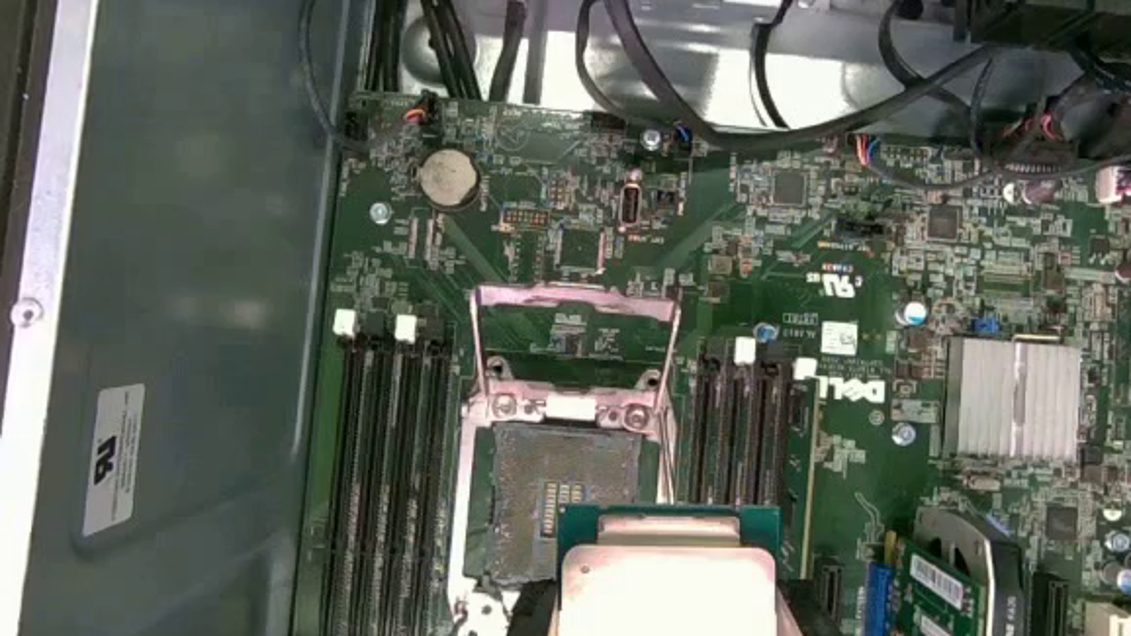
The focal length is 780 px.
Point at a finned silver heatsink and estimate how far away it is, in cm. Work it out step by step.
Position in the image: (1014, 394)
Edge pixels: (948, 395), (1079, 404)
Size in the image = sqrt((1079 - 948)**2 + (404 - 395)**2) = 131 px
Real size ~ 4.6 cm
Distance = focal length * real size / size in the image = 780 * 4.6 / 131 = 27.4 cm
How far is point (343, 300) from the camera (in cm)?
27.6
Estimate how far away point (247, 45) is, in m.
0.200
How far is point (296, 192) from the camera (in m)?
0.247
